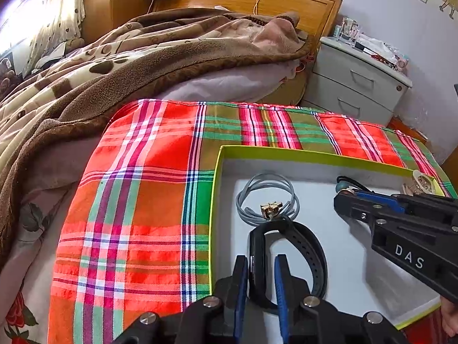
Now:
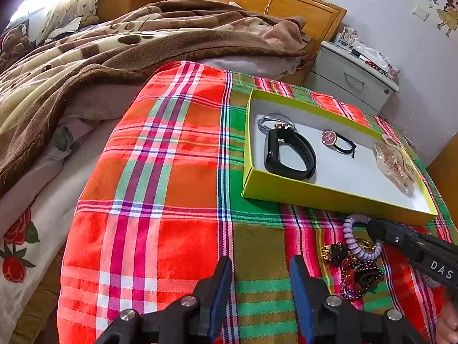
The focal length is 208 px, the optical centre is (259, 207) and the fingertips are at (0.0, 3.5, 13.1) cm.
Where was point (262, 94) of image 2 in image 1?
[240, 150]
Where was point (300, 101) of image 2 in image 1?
[302, 145]
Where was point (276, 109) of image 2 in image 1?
[266, 168]
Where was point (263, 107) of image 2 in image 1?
[244, 169]
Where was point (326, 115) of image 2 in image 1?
[342, 162]
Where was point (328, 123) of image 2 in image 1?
[344, 170]
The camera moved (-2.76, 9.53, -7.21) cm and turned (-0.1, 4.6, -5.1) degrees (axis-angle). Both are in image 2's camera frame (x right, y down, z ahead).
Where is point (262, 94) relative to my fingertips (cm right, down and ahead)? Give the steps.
Match in image 1: (240, 150)
Lens distortion: too large to triangulate
Estimated depth ≈ 23.6 cm
Right of the camera ≈ 0.4 cm
Down from the camera ≈ -14.3 cm
Offset = (right, down, depth) - fingertips = (0.4, -14.3, 23.6) - (0.0, 3.5, 13.1) = (0.4, -17.8, 10.5) cm
If I closed now, would that point be between the fingertips? no
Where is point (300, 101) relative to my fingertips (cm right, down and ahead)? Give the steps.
Match in image 1: (302, 145)
Lens distortion: too large to triangulate
Estimated depth ≈ 24.7 cm
Right of the camera ≈ 5.3 cm
Down from the camera ≈ -14.0 cm
Offset = (right, down, depth) - fingertips = (5.3, -14.0, 24.7) - (0.0, 3.5, 13.1) = (5.3, -17.5, 11.6) cm
If I closed now, would that point be between the fingertips? no
